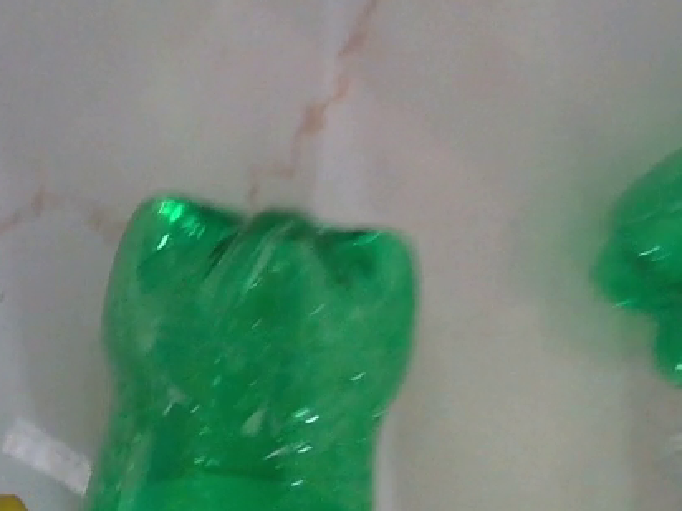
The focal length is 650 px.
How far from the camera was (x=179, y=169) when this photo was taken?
0.165 metres

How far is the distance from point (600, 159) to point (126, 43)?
0.129 meters

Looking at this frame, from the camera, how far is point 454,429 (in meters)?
0.174

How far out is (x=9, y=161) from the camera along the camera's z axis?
0.522ft

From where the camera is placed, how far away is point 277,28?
169 mm

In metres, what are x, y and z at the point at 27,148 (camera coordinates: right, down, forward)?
(-0.077, -0.026, 0.160)

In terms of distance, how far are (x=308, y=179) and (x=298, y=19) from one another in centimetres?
4.1

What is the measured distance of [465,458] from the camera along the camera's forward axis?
0.174 metres

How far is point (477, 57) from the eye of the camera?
0.177 meters

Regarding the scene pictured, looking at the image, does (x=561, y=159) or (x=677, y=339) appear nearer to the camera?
(x=677, y=339)

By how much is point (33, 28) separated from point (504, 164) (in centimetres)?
12.4

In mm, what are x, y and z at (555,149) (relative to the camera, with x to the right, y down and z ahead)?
(59, -29, 180)

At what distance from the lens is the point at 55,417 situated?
16.0cm

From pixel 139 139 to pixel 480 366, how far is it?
107 millimetres

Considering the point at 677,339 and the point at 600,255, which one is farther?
the point at 600,255

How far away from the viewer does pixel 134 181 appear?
0.536 feet

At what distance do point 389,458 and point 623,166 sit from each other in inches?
4.09

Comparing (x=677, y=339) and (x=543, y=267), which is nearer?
(x=677, y=339)

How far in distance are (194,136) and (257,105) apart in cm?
1.8

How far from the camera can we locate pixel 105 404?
0.161m

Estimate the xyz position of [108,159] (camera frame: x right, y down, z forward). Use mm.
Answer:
(-58, -24, 163)
